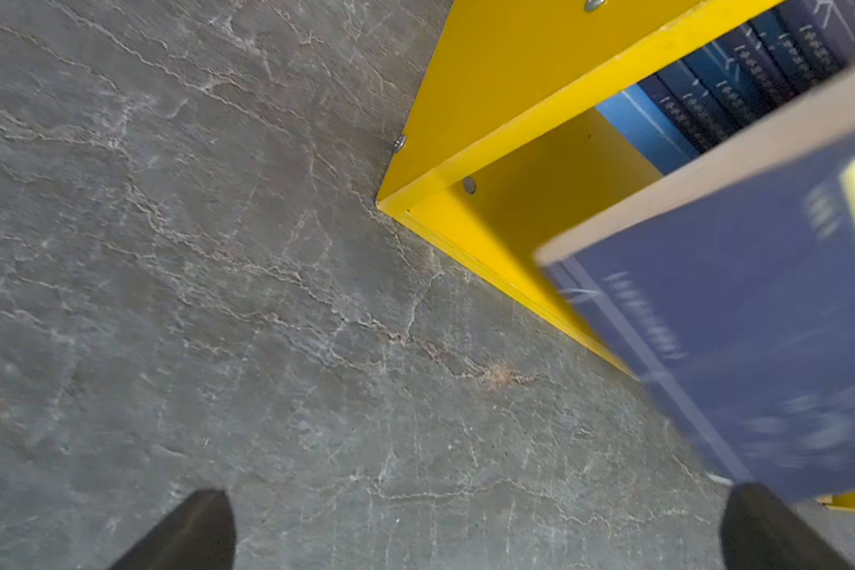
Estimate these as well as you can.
If I rotate the picture 270 degrees clockwise, is the gripper below or above the book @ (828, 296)?
below
Gripper shoves the book sideways, camera view: which way does it go, left or right?
right
